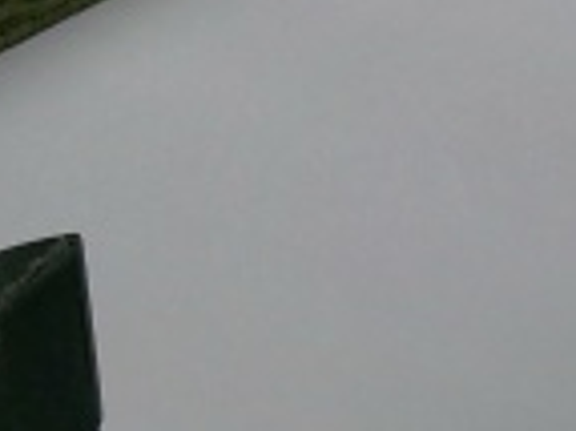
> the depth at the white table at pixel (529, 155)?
33.6 centimeters.
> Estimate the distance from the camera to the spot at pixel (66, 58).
47.1 centimeters.
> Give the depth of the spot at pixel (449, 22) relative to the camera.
43.0 centimeters.
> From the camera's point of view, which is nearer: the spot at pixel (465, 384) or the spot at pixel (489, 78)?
The spot at pixel (465, 384).
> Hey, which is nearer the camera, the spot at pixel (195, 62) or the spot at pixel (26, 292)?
The spot at pixel (26, 292).
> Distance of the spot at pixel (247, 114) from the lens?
39.7 centimeters.
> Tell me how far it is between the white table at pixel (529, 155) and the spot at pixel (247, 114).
12.9 centimeters.
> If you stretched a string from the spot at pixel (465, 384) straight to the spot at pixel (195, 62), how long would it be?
24.5 centimeters.
